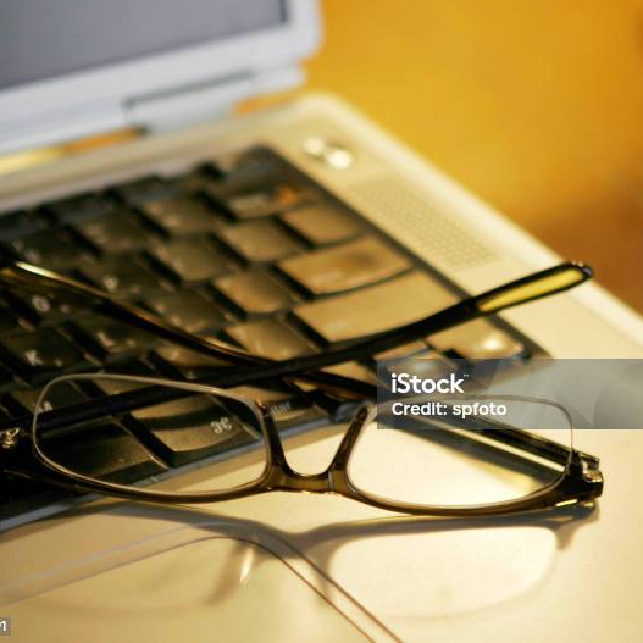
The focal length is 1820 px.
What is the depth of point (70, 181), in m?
0.490
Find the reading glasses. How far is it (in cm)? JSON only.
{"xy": [260, 458], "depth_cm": 39.4}
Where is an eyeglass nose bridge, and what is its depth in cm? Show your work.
Pixel: (320, 478)
Endpoints: (267, 470), (352, 450)
Apparent span = sqrt((352 - 267)^2 + (470 - 450)^2) = 87 px
Physical span ≈ 1.8 cm
Distance = focal length * physical span / apparent span = 1820 * 1.8 / 87 = 37.7 cm
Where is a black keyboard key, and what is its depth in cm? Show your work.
Pixel: (375, 308)
Endpoints: (304, 322), (449, 290)
Apparent span = sqrt((449 - 304)^2 + (322 - 290)^2) = 148 px
Physical span ≈ 3.6 cm
Distance = focal length * physical span / apparent span = 1820 * 3.6 / 148 = 44.3 cm
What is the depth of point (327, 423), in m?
0.404
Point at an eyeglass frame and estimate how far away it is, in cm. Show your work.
Pixel: (327, 481)
Endpoints: (0, 442), (600, 481)
Apparent span = sqrt((600 - 0)^2 + (481 - 442)^2) = 601 px
Physical span ≈ 12.6 cm
Distance = focal length * physical span / apparent span = 1820 * 12.6 / 601 = 38.2 cm
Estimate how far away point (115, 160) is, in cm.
50.4
